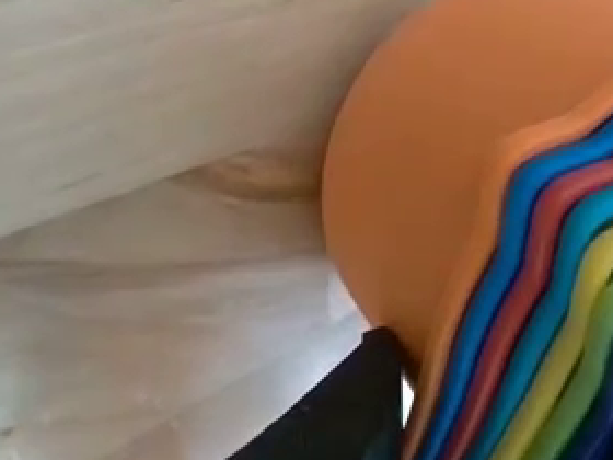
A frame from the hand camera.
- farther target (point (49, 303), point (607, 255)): point (49, 303)
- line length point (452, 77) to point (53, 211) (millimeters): 58
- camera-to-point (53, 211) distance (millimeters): 102
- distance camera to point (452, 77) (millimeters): 104
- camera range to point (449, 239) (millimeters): 92
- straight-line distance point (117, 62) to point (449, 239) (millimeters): 49
